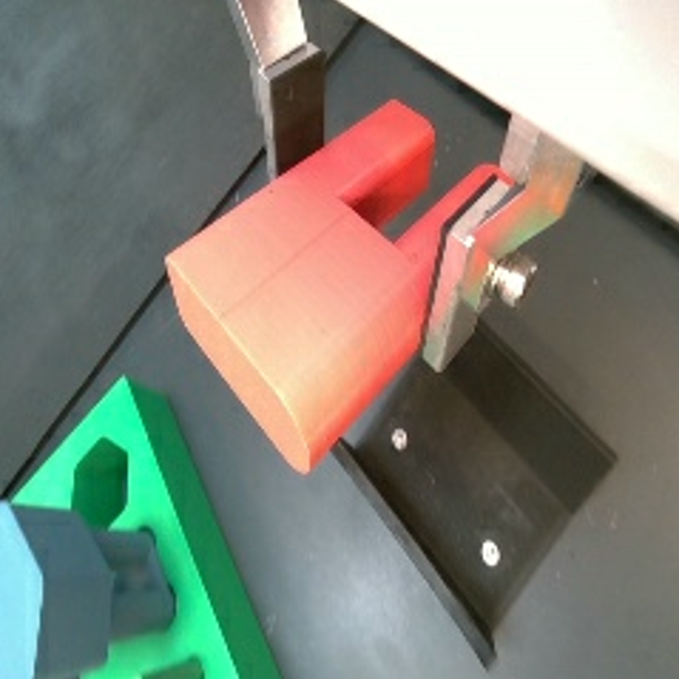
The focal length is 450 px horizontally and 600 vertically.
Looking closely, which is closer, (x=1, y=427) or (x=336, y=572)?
(x=336, y=572)

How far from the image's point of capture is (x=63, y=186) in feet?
1.17

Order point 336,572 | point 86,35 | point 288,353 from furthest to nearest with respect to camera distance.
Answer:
point 86,35
point 336,572
point 288,353

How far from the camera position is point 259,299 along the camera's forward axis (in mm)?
134

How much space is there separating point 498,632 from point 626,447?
0.11 metres

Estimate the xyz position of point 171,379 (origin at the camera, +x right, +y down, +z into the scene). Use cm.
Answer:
(-14.2, 2.5, 37.4)

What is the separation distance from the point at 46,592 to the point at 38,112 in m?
0.29

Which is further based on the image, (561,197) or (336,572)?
(336,572)

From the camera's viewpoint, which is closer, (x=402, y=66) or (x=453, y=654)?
(x=453, y=654)

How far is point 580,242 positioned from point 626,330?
0.176 feet

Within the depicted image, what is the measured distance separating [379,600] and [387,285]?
8.00 inches

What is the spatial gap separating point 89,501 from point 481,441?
28.3cm

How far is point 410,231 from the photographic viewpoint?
15.7 centimetres

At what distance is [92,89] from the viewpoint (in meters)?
0.35

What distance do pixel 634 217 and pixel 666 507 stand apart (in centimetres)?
14.3

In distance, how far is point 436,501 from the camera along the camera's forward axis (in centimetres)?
28.4

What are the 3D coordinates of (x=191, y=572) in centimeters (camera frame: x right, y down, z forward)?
(-9.2, 10.9, 27.3)

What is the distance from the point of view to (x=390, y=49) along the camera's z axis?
395 mm

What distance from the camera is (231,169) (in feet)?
1.29

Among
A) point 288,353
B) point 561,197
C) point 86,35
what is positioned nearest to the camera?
point 561,197

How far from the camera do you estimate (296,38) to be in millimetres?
154

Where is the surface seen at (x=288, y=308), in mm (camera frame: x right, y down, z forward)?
(-15, -7, 133)

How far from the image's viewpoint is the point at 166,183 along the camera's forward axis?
0.38 m
